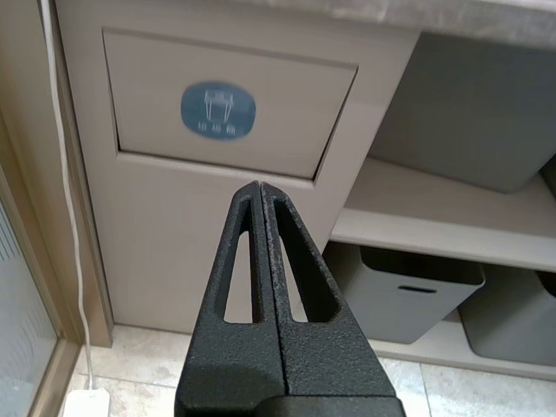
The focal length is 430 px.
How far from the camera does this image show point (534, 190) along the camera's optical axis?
952mm

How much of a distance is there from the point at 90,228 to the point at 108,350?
0.425 m

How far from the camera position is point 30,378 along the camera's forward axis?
733mm

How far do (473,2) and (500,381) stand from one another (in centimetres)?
102.4

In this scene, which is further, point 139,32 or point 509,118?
point 509,118

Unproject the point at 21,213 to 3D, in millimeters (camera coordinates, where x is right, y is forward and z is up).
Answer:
(-364, 565, -7)

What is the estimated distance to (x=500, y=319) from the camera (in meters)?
1.039

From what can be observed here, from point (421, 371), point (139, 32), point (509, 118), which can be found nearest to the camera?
point (139, 32)

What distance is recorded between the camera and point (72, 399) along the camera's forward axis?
0.867m

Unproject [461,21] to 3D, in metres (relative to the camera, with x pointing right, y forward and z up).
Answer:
(0.173, 0.437, 0.180)

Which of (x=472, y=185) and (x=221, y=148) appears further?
(x=472, y=185)

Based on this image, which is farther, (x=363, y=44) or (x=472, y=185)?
(x=472, y=185)

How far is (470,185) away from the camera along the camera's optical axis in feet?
3.033

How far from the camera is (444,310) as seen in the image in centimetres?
96.8

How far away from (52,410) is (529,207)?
3.464 feet

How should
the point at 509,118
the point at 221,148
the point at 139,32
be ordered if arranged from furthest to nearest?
the point at 509,118 → the point at 221,148 → the point at 139,32

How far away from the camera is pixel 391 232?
0.797 metres

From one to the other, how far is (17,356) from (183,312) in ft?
1.204

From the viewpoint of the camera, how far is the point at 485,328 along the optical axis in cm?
108.4

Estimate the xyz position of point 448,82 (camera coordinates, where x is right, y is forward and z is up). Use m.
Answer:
(0.281, 0.761, 0.212)

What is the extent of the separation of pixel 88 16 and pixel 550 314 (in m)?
1.006

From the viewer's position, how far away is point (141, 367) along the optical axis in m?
0.968

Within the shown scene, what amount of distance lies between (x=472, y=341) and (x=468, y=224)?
444mm
